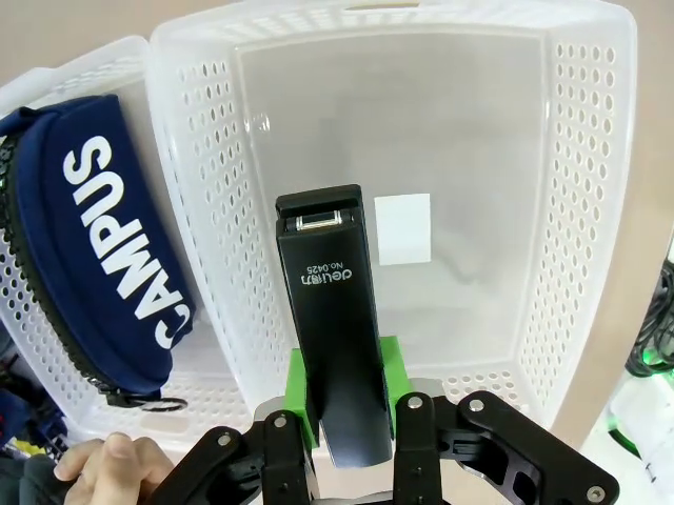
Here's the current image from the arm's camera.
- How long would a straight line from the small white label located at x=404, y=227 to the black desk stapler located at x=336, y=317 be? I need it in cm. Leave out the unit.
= 13.7
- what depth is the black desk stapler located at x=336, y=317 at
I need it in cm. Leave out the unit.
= 12.1
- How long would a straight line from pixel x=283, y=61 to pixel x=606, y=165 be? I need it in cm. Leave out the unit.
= 18.3
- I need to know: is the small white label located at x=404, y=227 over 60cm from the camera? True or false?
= False
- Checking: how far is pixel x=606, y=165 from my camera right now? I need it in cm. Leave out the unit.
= 15.5
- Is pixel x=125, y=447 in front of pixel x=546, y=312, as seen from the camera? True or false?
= True
